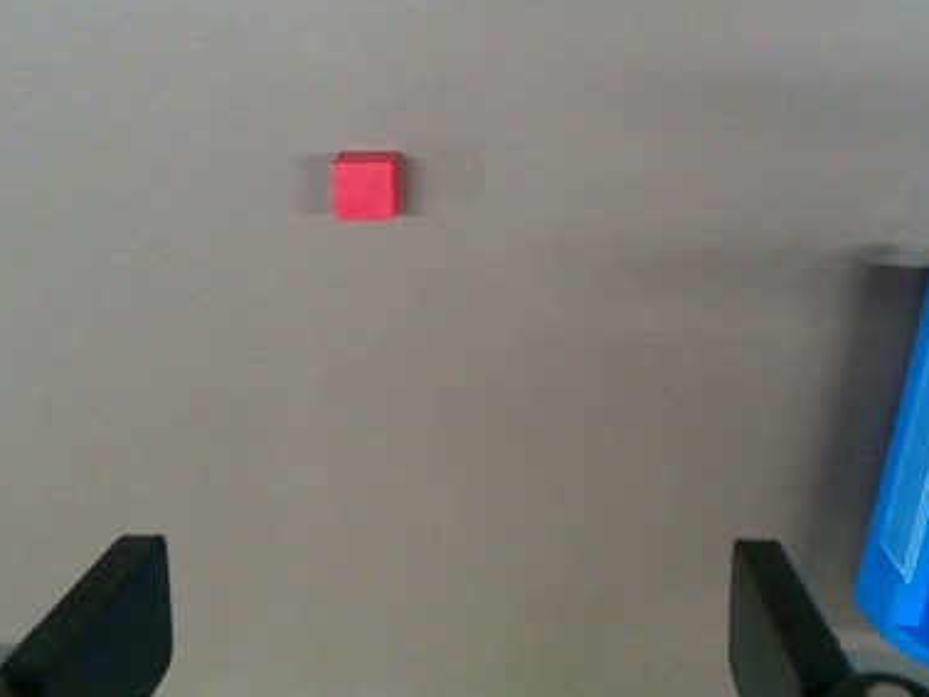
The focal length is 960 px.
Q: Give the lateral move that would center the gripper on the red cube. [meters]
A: left: 0.074
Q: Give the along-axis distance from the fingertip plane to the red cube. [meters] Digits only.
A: 0.388
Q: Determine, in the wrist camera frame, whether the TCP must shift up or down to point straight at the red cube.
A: up
